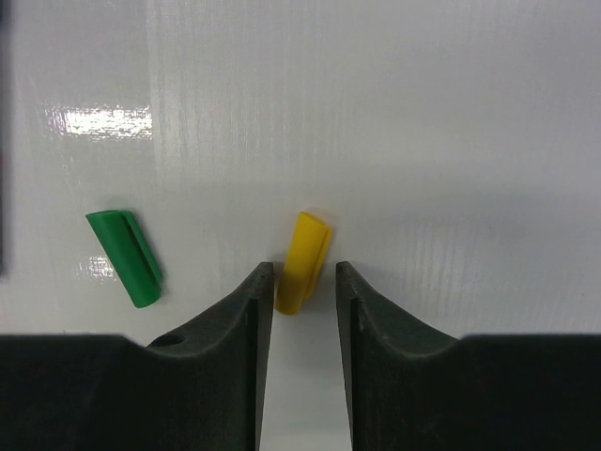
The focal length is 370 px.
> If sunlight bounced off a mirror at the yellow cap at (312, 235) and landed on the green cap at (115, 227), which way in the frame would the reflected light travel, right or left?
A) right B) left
B
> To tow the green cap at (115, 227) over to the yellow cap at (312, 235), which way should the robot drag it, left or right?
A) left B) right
B
